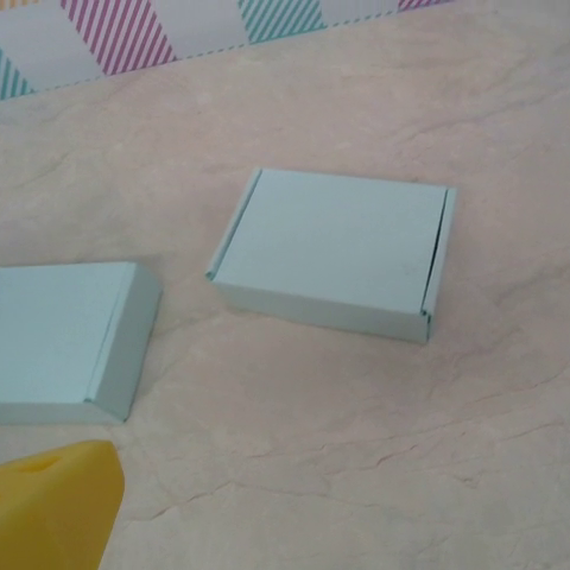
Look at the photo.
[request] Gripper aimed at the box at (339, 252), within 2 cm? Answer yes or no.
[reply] no
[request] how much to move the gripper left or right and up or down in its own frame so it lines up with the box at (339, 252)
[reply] Aligning the claw with the box at (339, 252) in gripper coordinates takes 1 cm left and 4 cm down.
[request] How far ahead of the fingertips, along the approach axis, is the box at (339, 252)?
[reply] The forward distance from the fingertips along the gripper's axis to the box at (339, 252) is 22 cm.
